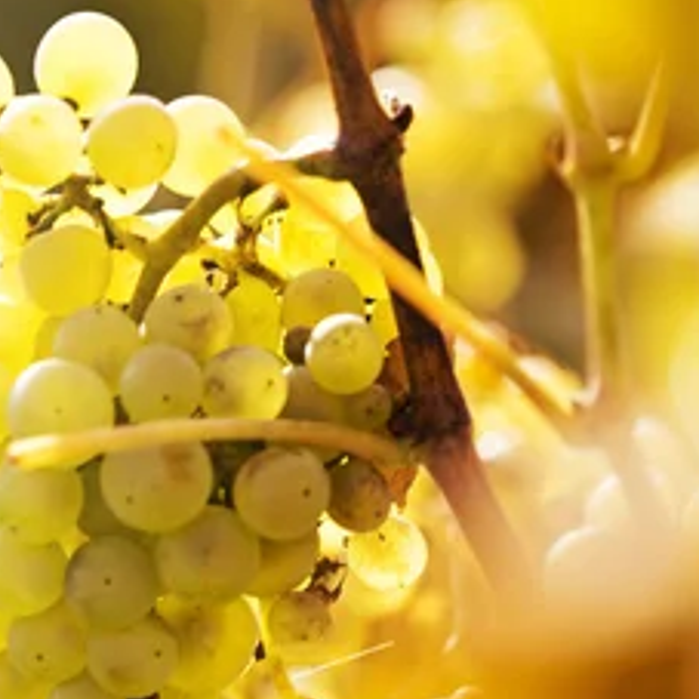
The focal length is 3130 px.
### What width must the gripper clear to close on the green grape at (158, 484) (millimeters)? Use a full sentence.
Measured across, the green grape at (158, 484) comes to 14 millimeters.

